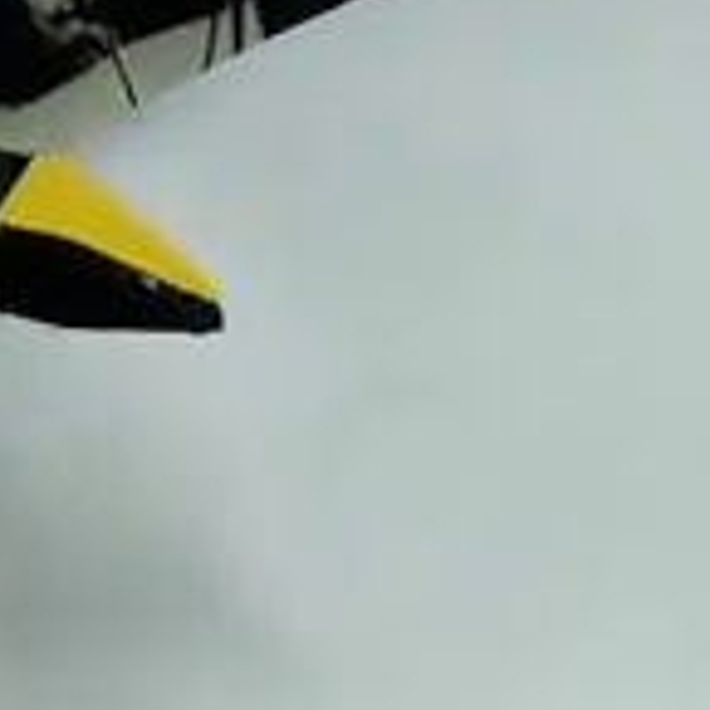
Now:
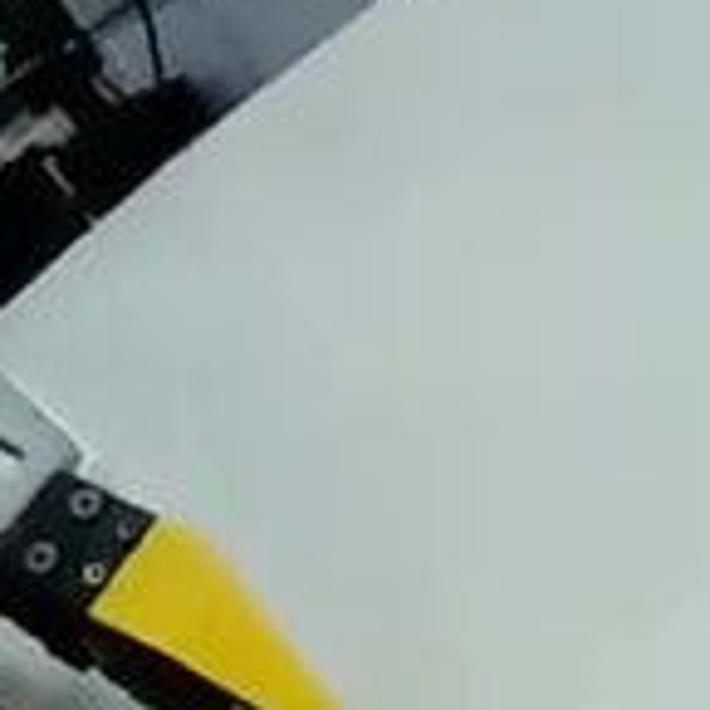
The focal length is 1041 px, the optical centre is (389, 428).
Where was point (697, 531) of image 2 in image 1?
out of view
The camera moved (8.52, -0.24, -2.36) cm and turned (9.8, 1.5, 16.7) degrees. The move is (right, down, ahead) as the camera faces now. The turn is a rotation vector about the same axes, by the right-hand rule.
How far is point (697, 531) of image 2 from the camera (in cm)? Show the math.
Match in image 1: out of view, so can't triangulate
Depth ≈ 17.5 cm
